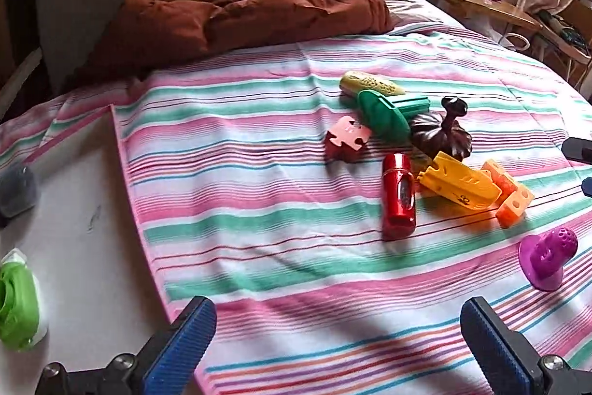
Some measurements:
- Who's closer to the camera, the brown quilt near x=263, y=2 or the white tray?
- the white tray
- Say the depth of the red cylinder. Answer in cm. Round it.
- roughly 21 centimetres
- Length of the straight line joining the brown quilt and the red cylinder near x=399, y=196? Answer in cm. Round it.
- roughly 33 centimetres
